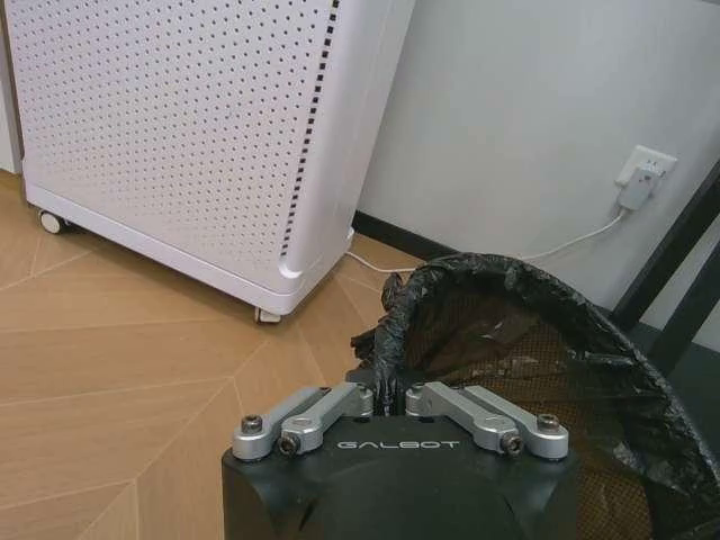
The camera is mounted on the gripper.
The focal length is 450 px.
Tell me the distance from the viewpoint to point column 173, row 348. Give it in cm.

Around 69.6 cm.

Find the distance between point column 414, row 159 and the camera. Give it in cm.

Depth: 107.8 cm.

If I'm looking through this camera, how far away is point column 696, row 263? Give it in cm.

Looks like 96.2 cm.

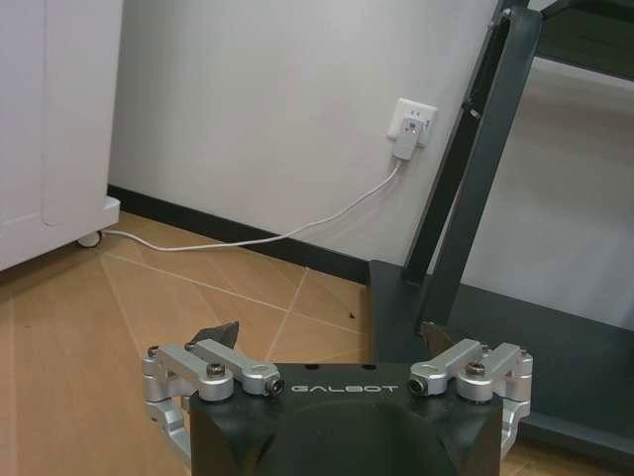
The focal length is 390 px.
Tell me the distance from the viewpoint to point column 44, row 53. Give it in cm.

Around 49.6 cm.

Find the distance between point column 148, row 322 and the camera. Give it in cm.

Depth: 60.5 cm.

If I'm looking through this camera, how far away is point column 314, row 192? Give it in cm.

Looks like 90.7 cm.

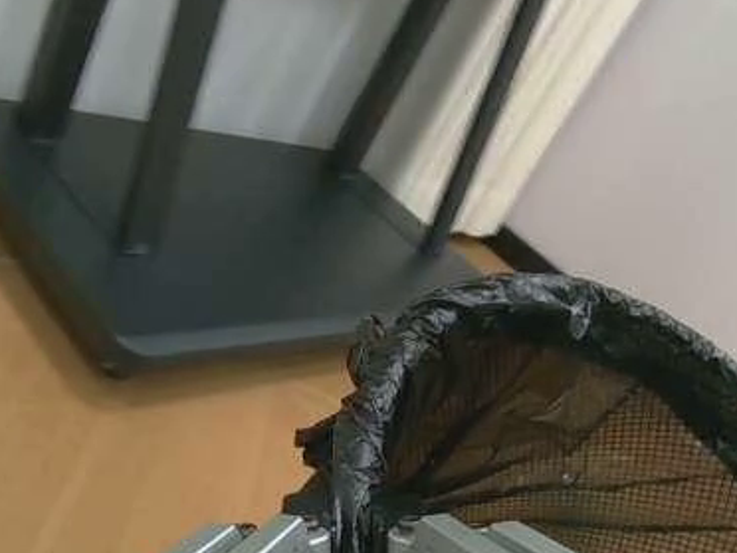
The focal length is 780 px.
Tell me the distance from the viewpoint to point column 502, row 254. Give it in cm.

Around 158.6 cm.

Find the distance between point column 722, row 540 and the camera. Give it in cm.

Depth: 27.5 cm.

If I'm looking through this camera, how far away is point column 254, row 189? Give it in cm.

Looks like 102.6 cm.

